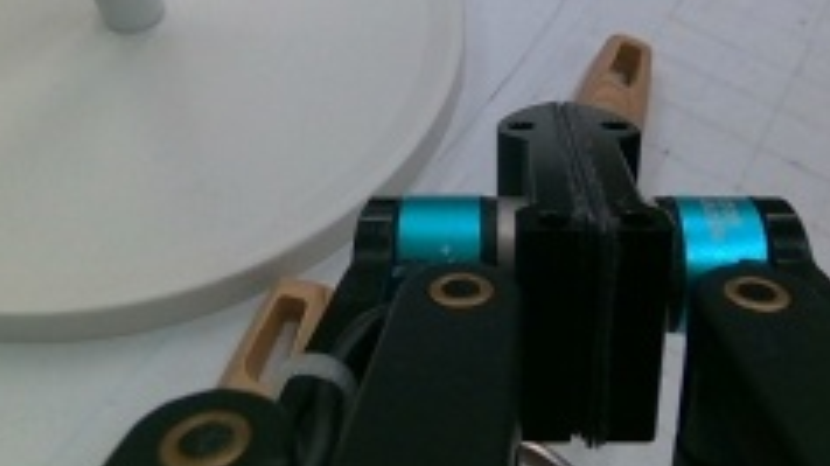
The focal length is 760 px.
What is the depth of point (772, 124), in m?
0.246
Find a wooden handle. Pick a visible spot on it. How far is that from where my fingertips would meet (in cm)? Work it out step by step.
Where the fingertips would meet: at (552, 182), depth ≈ 11.4 cm
Wooden handle: at (618, 78), depth ≈ 23.5 cm
Forward = object depth - fingertip depth = 23.5 - 11.4 = 12.1 cm
Right of the fingertips ≈ 3.1 cm
Down from the fingertips ≈ -2.4 cm
Total distance = √(forward² + right² + down²) = √(12.1² + 3.1² + (-2.4)²) = 12.7 cm
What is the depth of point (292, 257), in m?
0.195
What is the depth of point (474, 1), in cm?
27.3
